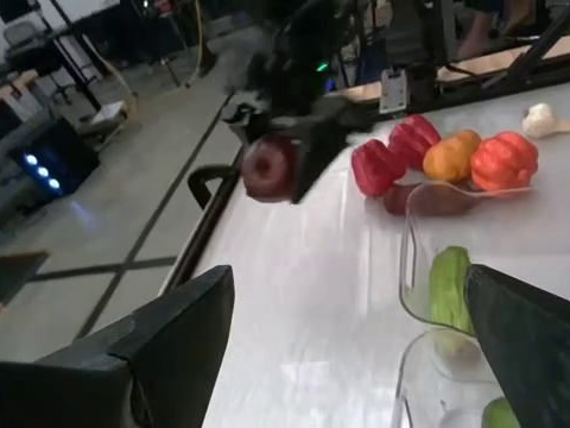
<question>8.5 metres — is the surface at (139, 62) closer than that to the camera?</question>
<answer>Yep</answer>
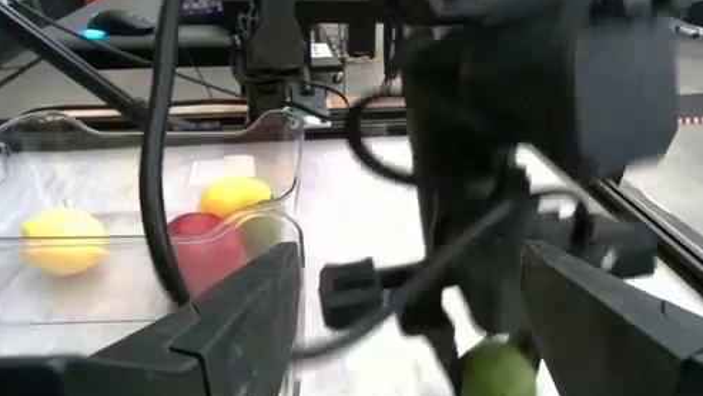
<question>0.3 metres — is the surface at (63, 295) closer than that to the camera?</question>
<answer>Nope</answer>
